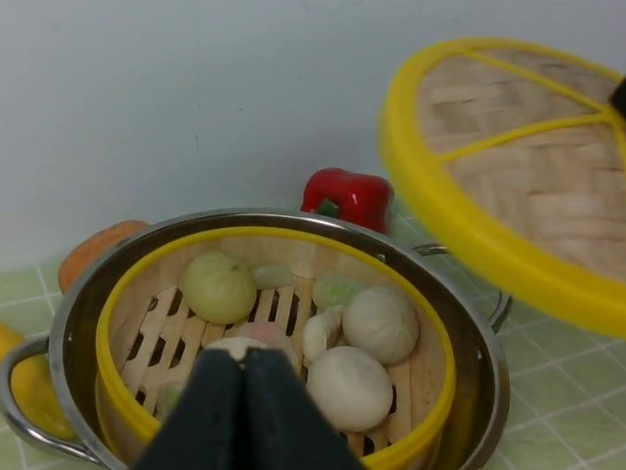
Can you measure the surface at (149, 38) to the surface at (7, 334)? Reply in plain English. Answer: That's roughly 227 mm.
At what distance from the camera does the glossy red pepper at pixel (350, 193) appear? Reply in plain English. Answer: I'd say 632 mm.
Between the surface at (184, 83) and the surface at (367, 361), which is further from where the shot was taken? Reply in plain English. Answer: It's the surface at (184, 83).
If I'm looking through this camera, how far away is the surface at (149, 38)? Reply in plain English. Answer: Its depth is about 540 mm.
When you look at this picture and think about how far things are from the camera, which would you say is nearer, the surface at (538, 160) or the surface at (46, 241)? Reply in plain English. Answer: It looks like the surface at (538, 160) is nearer.
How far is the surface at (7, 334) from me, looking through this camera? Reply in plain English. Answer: It's roughly 491 mm from the lens.
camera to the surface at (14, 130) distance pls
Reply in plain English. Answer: 528 mm or so.
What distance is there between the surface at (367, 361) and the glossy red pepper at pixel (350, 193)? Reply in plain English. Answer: About 212 mm.
